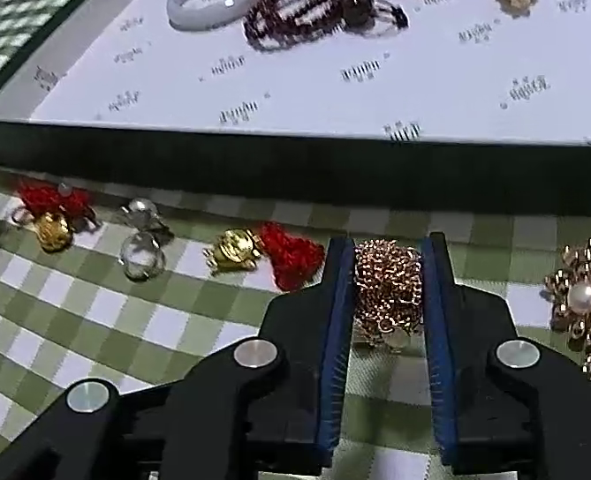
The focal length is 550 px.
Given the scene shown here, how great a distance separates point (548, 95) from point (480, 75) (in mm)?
33

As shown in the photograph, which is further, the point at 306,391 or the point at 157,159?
the point at 157,159

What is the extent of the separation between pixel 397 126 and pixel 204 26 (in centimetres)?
15.1

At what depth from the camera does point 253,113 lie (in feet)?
0.790

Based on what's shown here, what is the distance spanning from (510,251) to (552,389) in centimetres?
10.6

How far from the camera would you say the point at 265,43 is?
0.897 feet

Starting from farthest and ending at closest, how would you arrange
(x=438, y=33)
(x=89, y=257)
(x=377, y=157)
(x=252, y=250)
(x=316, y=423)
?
(x=438, y=33) → (x=89, y=257) → (x=252, y=250) → (x=377, y=157) → (x=316, y=423)

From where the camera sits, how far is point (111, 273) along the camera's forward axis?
20.6cm

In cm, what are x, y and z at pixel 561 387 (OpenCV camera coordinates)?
(3.6, 2.2, 6.8)

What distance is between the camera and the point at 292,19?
26.3 centimetres

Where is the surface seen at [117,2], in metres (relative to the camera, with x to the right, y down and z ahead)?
(-0.131, -0.158, 0.342)

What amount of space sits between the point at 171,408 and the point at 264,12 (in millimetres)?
252

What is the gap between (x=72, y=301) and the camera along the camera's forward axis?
0.662ft

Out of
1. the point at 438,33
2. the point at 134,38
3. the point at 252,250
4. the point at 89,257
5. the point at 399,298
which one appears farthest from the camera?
the point at 134,38

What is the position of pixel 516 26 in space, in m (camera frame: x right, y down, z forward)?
(0.106, -0.101, 0.232)

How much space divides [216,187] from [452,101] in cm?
10.3

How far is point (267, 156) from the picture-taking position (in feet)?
0.601

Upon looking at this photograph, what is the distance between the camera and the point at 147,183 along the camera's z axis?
22.7 cm

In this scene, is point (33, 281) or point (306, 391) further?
point (33, 281)

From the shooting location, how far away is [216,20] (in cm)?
29.6

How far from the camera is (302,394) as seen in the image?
0.255 feet

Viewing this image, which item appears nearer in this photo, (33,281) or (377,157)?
(377,157)

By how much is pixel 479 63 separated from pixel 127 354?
0.619ft
